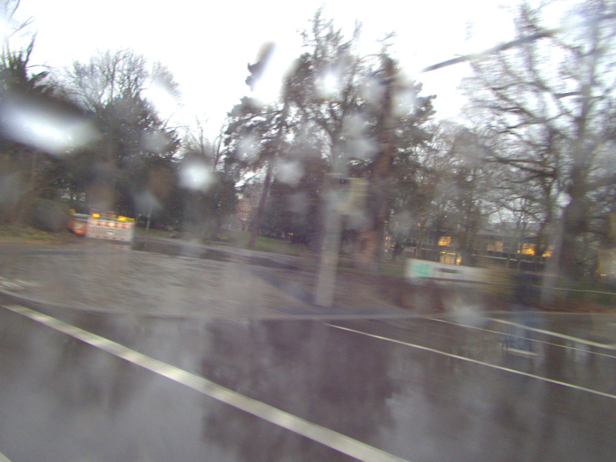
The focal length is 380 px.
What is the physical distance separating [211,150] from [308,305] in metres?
25.7

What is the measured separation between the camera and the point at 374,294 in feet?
42.8

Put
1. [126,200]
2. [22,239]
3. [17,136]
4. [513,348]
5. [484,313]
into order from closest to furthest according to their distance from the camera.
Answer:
[513,348], [484,313], [22,239], [17,136], [126,200]

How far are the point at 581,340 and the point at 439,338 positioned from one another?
193 inches

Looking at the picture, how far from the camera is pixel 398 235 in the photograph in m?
69.1

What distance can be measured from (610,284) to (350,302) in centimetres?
2339

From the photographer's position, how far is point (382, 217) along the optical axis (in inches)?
936

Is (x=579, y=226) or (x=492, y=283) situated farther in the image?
(x=579, y=226)

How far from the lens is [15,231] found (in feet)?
46.8

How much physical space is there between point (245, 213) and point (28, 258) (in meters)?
42.1

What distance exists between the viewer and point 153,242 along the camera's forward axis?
20.5 metres

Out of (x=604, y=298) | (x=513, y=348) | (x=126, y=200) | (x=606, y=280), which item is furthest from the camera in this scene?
(x=126, y=200)

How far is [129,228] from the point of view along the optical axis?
20.1 meters

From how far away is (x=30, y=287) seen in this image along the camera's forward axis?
292 inches

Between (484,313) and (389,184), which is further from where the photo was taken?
(389,184)

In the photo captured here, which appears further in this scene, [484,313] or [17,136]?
[17,136]

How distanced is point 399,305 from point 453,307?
5.11ft

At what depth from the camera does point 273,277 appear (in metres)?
14.2

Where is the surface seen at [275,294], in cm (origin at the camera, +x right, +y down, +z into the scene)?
(-89, 165, 1020)

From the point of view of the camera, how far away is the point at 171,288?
9.13 meters

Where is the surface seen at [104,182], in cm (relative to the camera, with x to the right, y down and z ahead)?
(-2128, -490, 3909)

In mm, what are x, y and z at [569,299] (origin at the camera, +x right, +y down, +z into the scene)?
(11065, 2809, 16461)

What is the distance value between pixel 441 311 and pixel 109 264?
33.1 ft
